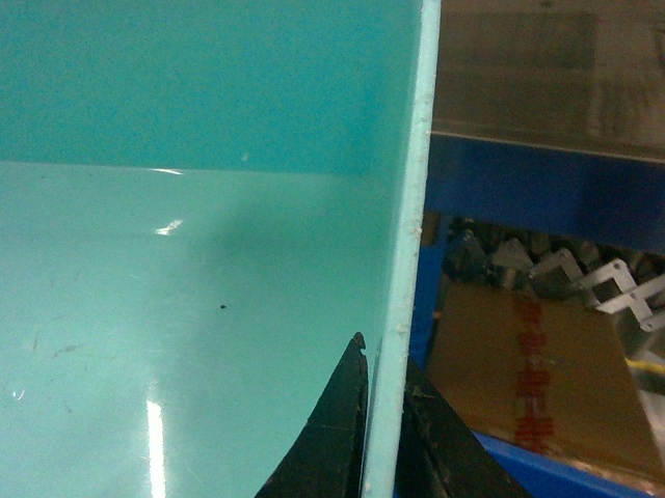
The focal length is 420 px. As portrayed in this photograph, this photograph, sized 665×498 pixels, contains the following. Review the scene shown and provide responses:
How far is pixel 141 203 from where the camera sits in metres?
0.193

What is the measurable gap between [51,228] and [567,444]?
73.2 centimetres

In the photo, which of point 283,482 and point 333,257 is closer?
point 283,482

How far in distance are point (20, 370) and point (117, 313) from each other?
0.145 feet

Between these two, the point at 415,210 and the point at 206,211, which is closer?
the point at 415,210

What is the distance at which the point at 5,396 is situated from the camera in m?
0.165

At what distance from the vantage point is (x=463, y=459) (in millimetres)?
66

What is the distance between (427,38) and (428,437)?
0.242ft

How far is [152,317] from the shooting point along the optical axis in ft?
0.561

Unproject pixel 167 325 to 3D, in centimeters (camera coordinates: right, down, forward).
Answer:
(-7.0, 2.8, 16.9)

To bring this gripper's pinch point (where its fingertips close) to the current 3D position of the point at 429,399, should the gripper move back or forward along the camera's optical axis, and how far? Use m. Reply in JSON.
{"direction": "back", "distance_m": 0.023}

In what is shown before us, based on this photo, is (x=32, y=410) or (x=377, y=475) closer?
(x=377, y=475)

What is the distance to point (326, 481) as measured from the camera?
0.062m

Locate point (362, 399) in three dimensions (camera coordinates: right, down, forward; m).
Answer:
(0.004, 0.027, 0.078)

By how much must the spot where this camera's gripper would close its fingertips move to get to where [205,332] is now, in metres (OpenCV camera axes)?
(-0.063, 0.008, 0.066)

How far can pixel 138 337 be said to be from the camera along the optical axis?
0.169 meters

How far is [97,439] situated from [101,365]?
2.8 centimetres

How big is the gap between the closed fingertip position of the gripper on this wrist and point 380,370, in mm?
24

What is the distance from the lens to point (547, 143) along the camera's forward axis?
331mm

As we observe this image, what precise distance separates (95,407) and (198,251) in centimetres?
7.3

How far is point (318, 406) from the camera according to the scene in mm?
76

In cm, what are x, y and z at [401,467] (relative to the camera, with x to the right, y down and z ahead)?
(1.2, 4.2, 8.1)

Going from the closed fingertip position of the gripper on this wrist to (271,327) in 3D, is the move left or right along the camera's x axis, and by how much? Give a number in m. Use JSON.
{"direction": "left", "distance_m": 0.036}

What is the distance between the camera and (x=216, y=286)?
174 millimetres
